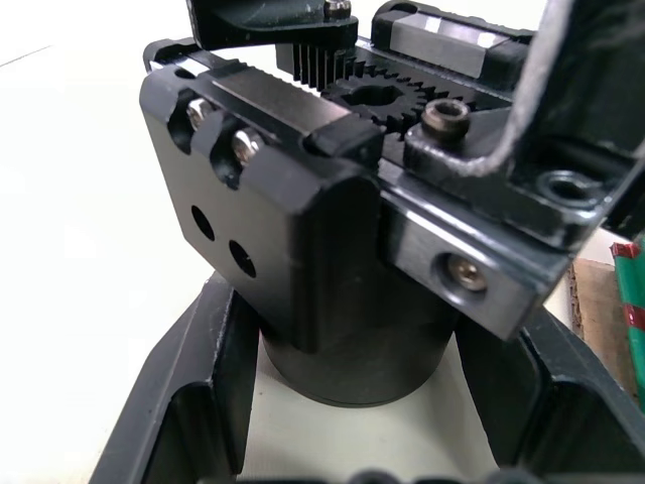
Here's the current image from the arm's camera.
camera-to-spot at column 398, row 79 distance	3 in.
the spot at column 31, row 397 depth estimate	3 in.
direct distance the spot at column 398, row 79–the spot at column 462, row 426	3 in.
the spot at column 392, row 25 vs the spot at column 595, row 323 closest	The spot at column 392, row 25.
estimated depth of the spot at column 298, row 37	3 in.
